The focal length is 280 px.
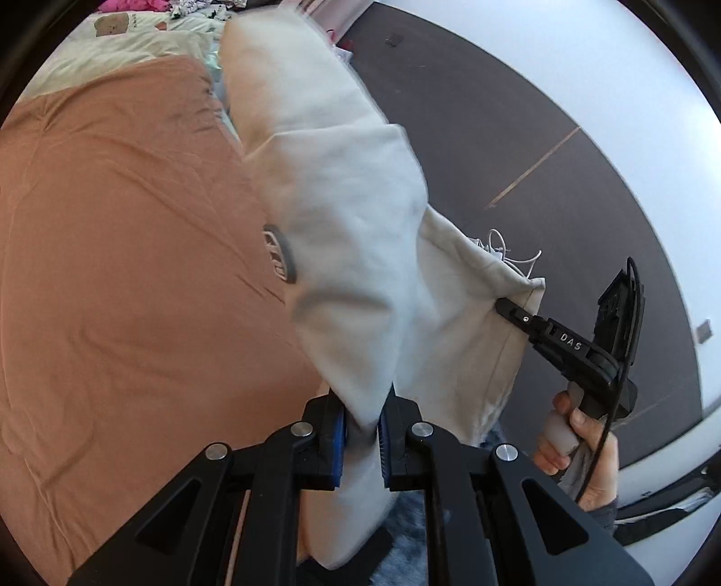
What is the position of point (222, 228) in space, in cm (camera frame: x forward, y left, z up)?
(41.1, 22.5, 12.7)

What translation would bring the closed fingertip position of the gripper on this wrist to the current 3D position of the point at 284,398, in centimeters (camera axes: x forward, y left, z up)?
(21.0, 9.7, -8.6)

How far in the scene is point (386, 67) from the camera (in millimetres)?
1034

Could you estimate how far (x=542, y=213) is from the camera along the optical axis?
0.883 m

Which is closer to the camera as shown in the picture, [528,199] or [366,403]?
[366,403]

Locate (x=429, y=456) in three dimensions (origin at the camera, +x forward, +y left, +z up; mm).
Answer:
(66, -19, -41)

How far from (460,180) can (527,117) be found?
1.428ft

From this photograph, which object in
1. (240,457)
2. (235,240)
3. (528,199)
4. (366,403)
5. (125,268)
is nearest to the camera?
(240,457)

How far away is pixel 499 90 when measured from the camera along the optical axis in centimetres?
80.8

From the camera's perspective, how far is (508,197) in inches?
37.27

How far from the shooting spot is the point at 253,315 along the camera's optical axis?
376mm

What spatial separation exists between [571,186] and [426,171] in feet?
2.099

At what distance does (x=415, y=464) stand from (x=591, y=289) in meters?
1.190

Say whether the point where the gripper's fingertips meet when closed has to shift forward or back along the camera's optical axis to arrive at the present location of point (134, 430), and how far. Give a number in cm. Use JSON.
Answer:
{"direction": "forward", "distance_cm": 6.9}

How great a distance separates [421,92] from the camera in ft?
3.273

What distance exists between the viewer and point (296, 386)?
36.2cm

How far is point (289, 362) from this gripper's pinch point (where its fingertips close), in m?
0.267

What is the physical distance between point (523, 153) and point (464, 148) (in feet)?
0.840

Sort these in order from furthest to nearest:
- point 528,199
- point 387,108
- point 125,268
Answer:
point 387,108 > point 528,199 > point 125,268

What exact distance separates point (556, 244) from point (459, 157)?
538mm

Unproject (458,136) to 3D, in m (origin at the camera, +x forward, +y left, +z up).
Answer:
(0.982, -0.428, 0.724)

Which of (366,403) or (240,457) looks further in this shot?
(366,403)

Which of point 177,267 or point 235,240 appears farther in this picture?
point 235,240

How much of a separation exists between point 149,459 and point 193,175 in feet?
1.538

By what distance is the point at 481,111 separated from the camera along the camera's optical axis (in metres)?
0.890

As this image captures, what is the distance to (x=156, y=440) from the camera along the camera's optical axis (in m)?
0.213

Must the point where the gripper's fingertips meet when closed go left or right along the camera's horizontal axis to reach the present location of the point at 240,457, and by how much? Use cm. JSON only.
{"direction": "left", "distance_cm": 3.3}
